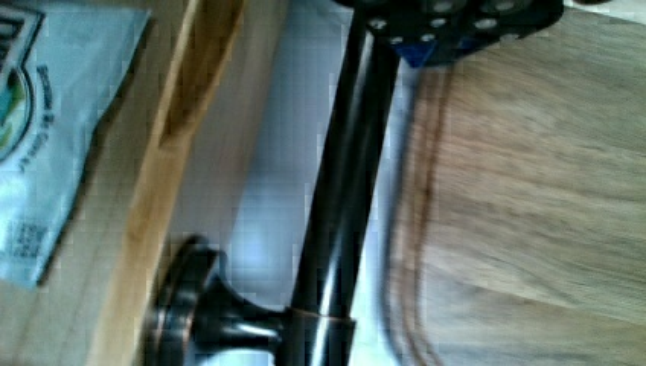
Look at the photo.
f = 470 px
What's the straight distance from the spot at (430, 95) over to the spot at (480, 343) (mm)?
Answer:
128 millimetres
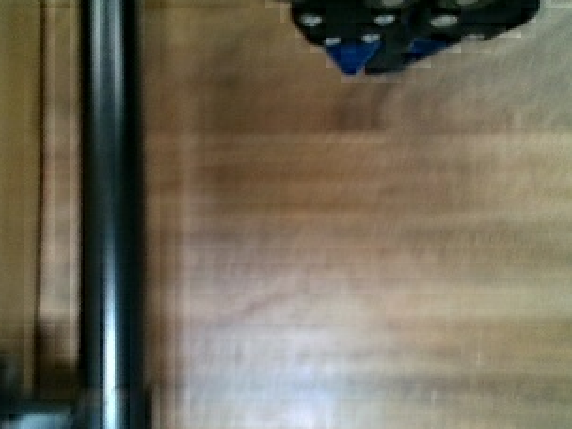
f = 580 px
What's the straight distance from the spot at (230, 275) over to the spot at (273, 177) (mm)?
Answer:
48 millimetres
